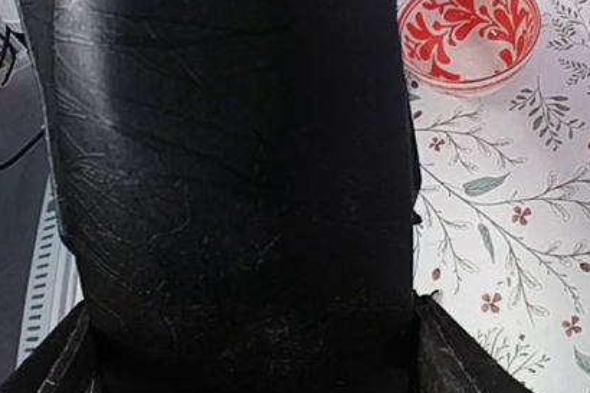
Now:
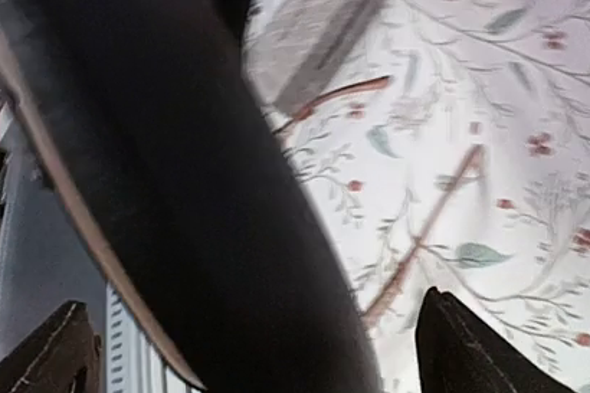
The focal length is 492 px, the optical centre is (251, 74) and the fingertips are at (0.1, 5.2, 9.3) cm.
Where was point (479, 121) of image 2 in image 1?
[441, 269]
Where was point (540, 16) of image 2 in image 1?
[513, 190]
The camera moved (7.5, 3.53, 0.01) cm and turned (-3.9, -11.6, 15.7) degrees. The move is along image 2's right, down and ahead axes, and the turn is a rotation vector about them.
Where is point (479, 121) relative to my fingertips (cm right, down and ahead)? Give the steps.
Match in image 1: (441, 269)
Lens distortion: too large to triangulate
Depth by eye ≈ 25.7 cm
Right of the camera ≈ 12.9 cm
Down from the camera ≈ 2.7 cm
From the fingertips = (right, down, depth) − fingertips = (12.9, 2.7, 25.7) − (0.1, 5.2, 9.3) = (12.8, -2.5, 16.4) cm
Would the fingertips close on that exact spot? no
